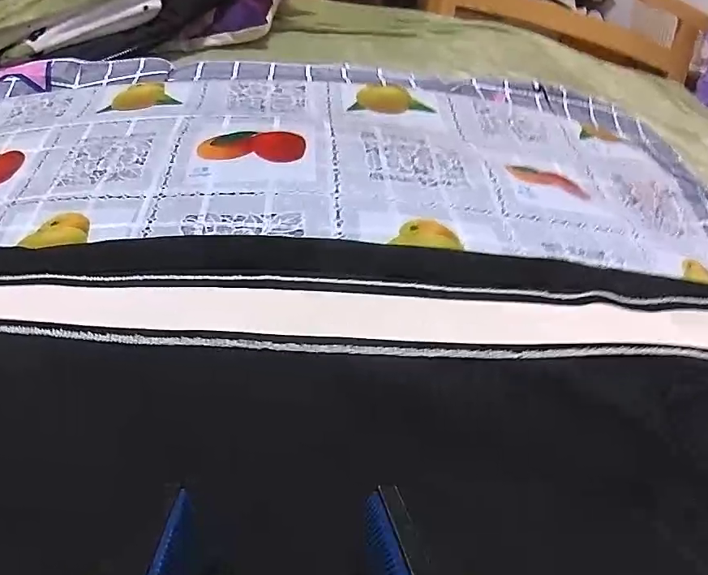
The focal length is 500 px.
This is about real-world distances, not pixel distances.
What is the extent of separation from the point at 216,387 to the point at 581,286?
20.6cm

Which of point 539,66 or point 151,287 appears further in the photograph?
point 539,66

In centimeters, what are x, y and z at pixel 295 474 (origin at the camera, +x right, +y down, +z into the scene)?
(-2.1, 6.9, 17.6)

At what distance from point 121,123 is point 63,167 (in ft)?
0.26

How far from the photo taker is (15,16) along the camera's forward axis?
468mm

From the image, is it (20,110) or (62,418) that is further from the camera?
(20,110)

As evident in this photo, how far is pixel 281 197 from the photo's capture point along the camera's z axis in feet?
1.10

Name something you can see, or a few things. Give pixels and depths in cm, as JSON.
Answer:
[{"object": "fruit-print sheet", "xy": [253, 145], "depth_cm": 38.3}]

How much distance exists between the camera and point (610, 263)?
337 millimetres

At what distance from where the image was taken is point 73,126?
40.6cm

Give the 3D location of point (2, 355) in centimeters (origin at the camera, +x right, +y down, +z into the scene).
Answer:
(-16.6, 2.7, 19.4)

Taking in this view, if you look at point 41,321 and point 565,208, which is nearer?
point 41,321

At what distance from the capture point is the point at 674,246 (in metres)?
0.37

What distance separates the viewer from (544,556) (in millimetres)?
162

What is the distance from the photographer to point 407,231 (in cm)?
32.7

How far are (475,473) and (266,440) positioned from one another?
0.279 ft

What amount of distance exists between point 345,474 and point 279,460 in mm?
26

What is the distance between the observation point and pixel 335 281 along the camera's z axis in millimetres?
244
